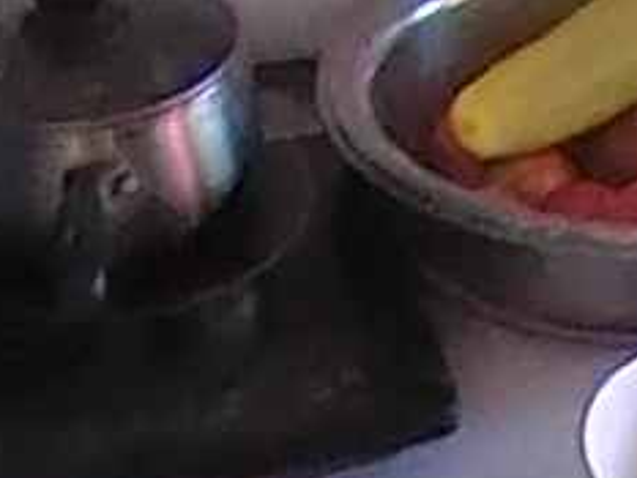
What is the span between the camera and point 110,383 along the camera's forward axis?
0.799 metres

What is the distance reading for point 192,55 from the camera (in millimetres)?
930

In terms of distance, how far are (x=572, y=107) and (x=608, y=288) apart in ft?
0.443

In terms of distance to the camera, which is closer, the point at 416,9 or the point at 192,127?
the point at 192,127

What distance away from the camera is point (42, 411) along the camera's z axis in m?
0.785

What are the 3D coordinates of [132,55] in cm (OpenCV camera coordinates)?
(-10.6, -10.4, 89.9)

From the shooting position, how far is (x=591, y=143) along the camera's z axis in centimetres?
93.3

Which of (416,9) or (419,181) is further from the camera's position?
(416,9)

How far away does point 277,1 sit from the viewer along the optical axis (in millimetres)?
987

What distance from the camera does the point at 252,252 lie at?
2.906 ft

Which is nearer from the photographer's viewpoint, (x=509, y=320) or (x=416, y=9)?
(x=509, y=320)

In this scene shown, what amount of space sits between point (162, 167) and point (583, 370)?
0.787ft

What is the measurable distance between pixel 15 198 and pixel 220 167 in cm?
11.1

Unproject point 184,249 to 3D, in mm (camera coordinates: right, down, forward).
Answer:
(-73, 6, 854)

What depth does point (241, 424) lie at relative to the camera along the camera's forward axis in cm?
78.1

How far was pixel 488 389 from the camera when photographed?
2.586 ft

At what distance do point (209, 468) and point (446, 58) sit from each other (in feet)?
1.097

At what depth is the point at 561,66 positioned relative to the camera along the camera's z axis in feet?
2.962

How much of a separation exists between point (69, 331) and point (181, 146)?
4.41 inches

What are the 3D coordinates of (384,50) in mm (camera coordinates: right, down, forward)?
(40, -114, 954)

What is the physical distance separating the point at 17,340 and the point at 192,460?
109mm
